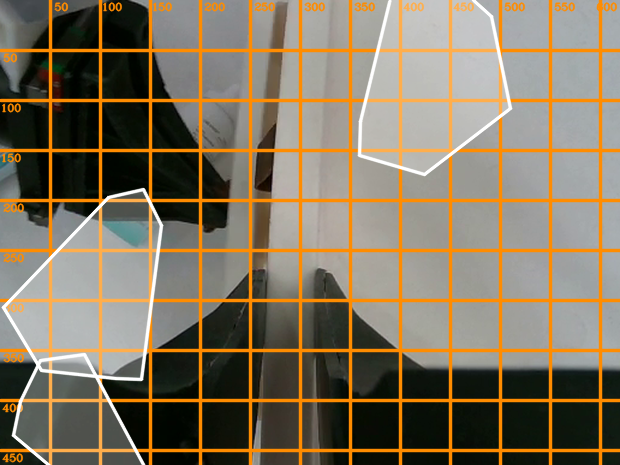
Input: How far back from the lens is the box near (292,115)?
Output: approximately 15.4 centimetres
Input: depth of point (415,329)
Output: approximately 15.3 centimetres
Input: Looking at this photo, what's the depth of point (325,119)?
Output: approximately 16.3 centimetres
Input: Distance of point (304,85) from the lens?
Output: approximately 15.7 centimetres
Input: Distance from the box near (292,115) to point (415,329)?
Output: approximately 8.1 centimetres
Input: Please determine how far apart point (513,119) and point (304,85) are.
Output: approximately 7.6 centimetres
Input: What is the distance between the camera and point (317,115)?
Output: approximately 15.5 centimetres
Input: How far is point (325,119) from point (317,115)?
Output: approximately 0.8 centimetres
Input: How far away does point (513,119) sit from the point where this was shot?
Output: approximately 16.7 centimetres
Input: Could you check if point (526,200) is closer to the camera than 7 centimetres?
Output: no
